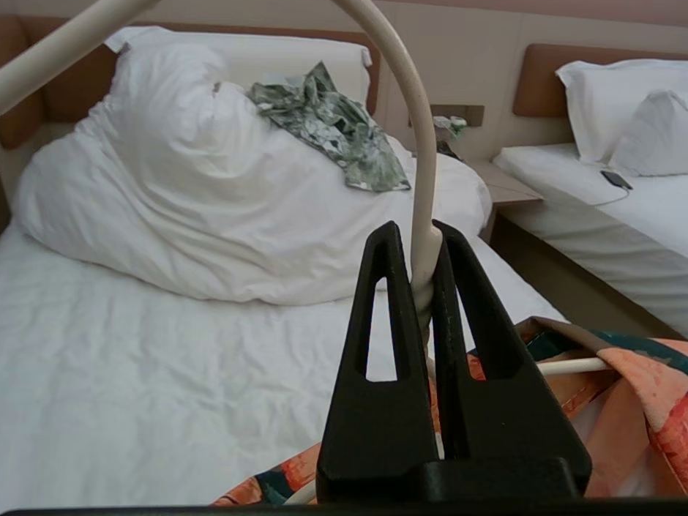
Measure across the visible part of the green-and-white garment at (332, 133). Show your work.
Physical size ≈ 33.1 cm
Opposite edges: (285, 82), (387, 192)
Apparent size = √((387 − 285)² + (192 − 82)²) = 150 px
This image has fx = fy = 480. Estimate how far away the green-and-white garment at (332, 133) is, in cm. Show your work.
Distance from the camera = focal length × physical size ÷ apparent size = 480 × 33.1 ÷ 150 = 105.9 cm
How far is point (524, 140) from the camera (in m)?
2.143
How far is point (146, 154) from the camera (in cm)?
93.4
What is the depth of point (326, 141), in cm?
96.1
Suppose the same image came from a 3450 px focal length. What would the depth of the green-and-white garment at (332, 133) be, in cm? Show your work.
Distance from the camera = focal length × physical size ÷ apparent size = 3450 × 33.1 ÷ 150 = 761.3 cm
